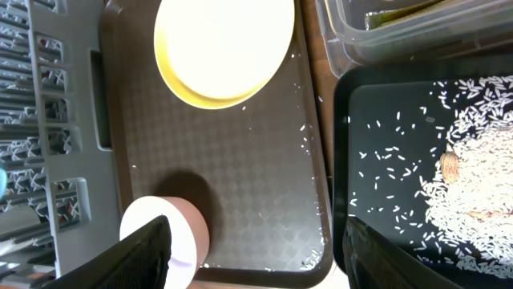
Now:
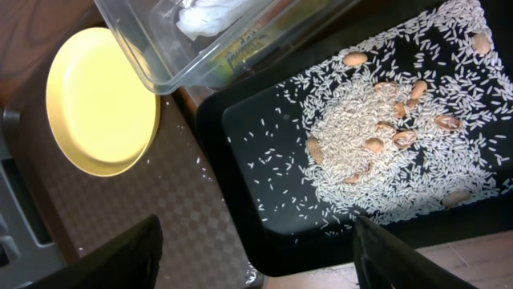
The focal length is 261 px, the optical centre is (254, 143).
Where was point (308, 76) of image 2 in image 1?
[480, 85]
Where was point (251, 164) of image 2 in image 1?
[363, 155]
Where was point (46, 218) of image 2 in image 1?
[111, 124]
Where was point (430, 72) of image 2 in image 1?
out of view
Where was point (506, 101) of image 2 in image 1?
out of view
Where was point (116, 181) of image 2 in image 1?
[200, 114]
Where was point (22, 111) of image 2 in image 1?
[125, 9]
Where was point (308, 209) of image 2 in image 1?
[408, 225]
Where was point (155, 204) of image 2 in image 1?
[234, 154]
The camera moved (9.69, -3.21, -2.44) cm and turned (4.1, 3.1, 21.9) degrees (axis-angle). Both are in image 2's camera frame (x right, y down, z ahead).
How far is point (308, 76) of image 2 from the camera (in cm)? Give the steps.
Match in image 1: (480, 85)
Lens distortion: small
Without the rotation = (480, 85) rotated by (-4.1, -3.1, -21.9) degrees = (420, 34)
Disparity in x = 420 − 308 = 112 px
Pixels from centre = 420 − 254 = 166 px
Depth = (focal length × move right − pixels from centre × move ahead) ÷ disparity = (261 × 9.69 − 166 × (-2.44)) ÷ 112 = (2529.09 − (-405.04)) ÷ 112 = 2934.13 ÷ 112 = 26.2 cm
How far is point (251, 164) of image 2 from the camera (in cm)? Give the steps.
Match in image 1: (363, 155)
Lens distortion: small
Without the rotation = (363, 155) rotated by (-4.1, -3.1, -21.9) degrees = (347, 135)
Disparity in x = 347 − 251 = 96 px
Pixels from centre = 347 − 254 = 93 px
Depth = (focal length × move right − pixels from centre × move ahead) ÷ disparity = (261 × 9.69 − 93 × (-2.44)) ÷ 96 = (2529.09 − (-226.92)) ÷ 96 = 2756.01 ÷ 96 = 28.7 cm
